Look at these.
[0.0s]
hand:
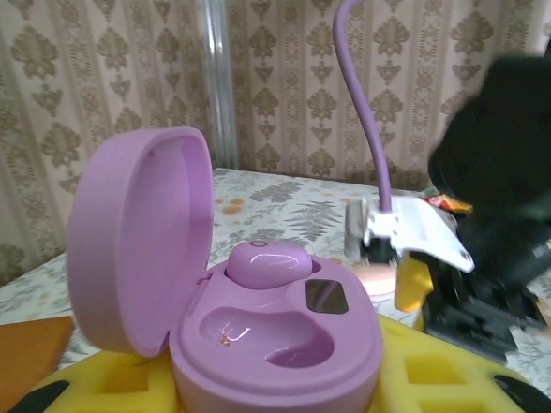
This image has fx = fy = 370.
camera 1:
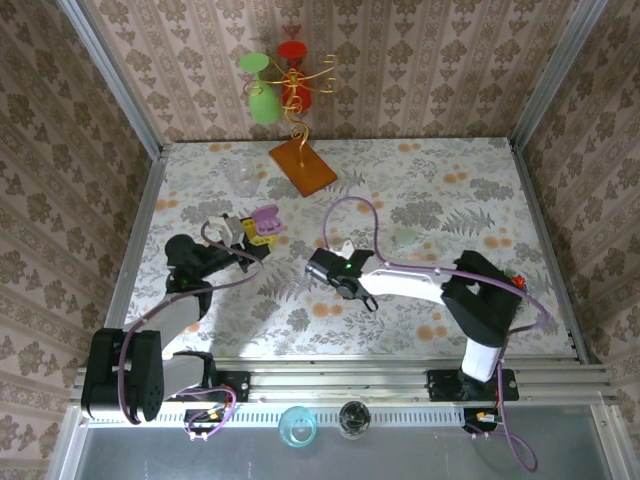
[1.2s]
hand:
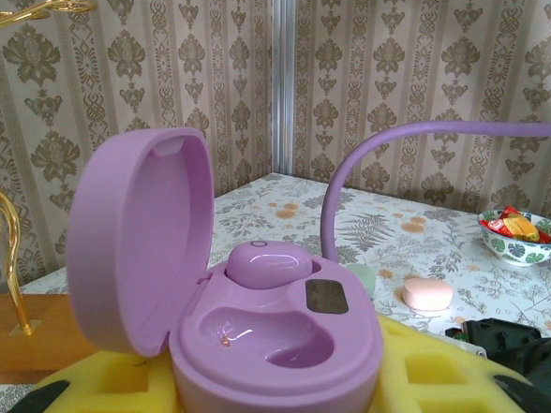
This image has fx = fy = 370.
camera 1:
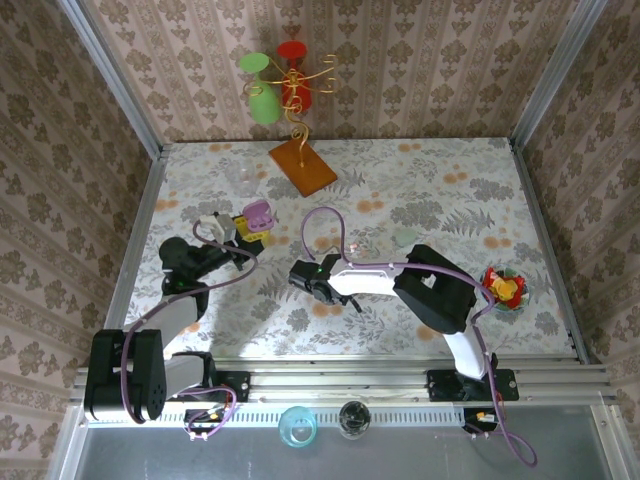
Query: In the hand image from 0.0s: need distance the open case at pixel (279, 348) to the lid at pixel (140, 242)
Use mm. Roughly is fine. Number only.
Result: 34
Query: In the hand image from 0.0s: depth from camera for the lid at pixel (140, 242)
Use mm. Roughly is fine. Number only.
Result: 73
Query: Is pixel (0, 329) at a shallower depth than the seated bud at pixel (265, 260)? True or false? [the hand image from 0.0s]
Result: False
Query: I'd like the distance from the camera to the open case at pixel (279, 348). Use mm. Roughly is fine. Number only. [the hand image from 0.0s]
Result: 68
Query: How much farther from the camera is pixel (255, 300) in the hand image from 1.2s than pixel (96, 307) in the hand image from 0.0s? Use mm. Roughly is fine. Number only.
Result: 27
